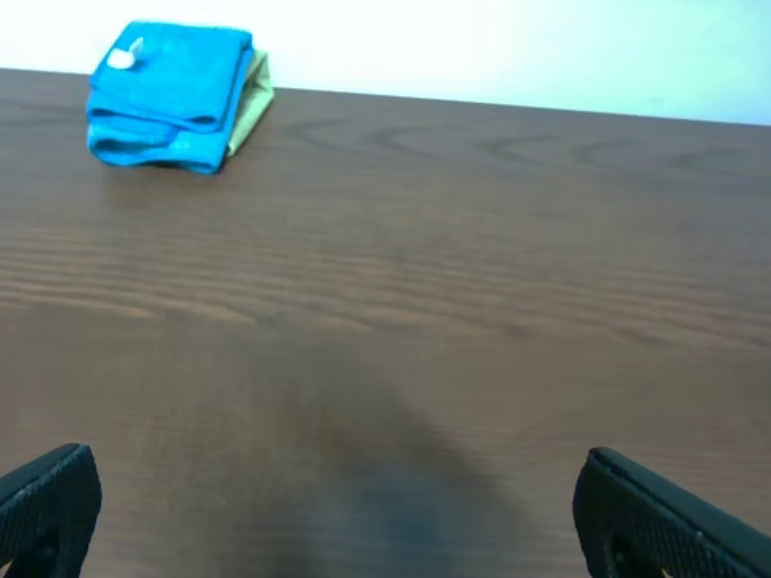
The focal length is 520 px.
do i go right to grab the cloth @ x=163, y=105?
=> no
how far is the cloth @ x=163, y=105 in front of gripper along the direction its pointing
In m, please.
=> 0.382
